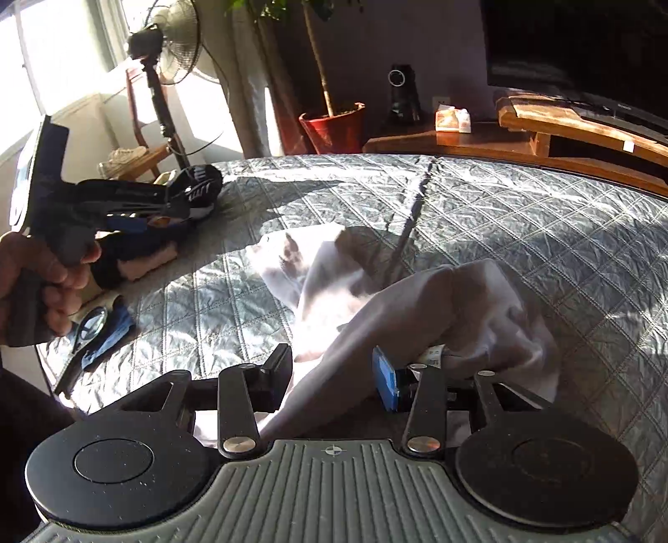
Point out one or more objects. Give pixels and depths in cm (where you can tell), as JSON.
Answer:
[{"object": "grey quilt", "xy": [521, 208], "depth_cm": 39.1}, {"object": "white garment", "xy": [422, 309]}]

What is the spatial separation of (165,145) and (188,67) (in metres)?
0.485

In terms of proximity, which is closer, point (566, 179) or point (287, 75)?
point (566, 179)

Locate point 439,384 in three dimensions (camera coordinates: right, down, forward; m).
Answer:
(0.030, 0.030, 0.083)

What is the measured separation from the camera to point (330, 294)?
0.316 meters

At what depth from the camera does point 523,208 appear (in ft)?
1.286

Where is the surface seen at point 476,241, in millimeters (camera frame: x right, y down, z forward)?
(179, -49, 360)

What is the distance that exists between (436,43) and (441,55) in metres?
0.057

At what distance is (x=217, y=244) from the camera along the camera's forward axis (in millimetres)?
472

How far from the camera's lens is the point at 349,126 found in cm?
102.6

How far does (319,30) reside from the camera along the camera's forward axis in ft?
3.088

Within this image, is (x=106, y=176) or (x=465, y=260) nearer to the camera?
(x=465, y=260)

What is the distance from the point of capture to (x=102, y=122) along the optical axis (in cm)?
165.5

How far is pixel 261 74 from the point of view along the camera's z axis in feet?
3.315

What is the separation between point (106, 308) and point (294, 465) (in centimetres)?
49.0

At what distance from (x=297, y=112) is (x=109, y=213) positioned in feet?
3.790

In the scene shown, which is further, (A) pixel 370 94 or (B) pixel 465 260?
(A) pixel 370 94

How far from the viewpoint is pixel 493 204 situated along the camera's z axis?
40.6 cm
